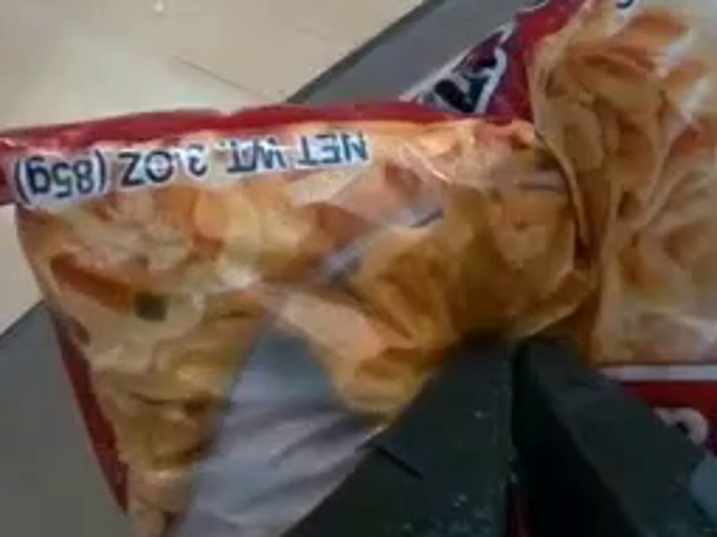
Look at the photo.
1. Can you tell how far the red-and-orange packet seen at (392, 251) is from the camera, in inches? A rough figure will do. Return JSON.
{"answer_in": 4}
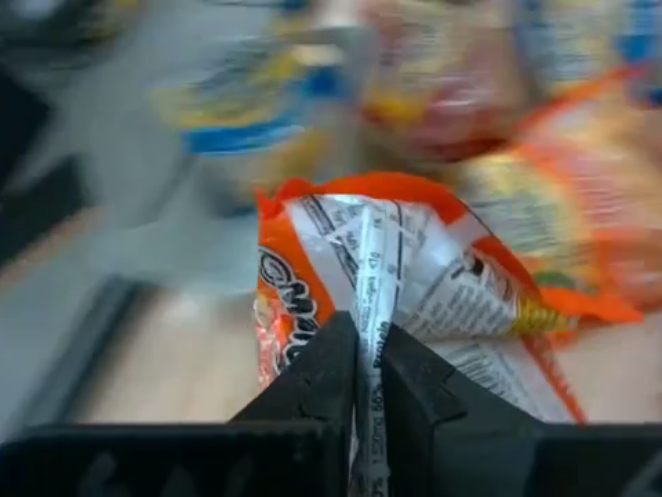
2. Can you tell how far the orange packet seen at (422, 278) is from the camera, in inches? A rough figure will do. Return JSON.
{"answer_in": 5}
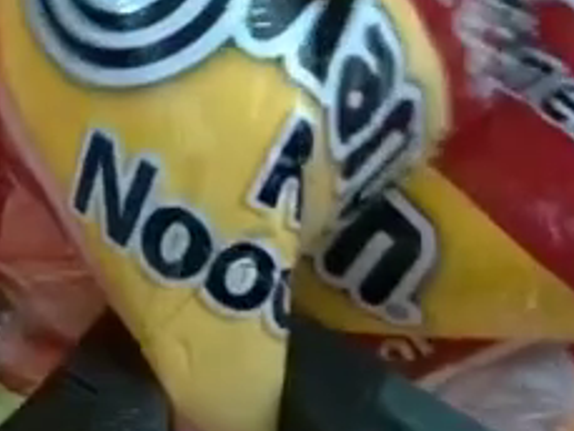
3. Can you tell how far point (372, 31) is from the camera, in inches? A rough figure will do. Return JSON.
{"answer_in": 3}
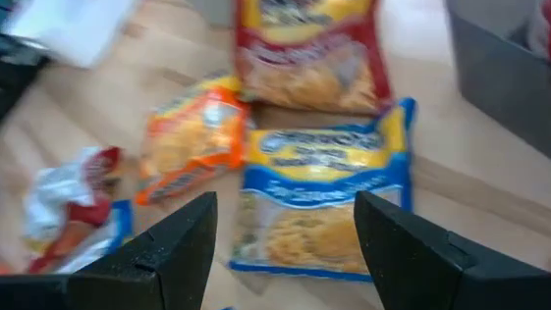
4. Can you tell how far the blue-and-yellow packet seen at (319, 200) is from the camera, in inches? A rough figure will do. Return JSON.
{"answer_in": 8}
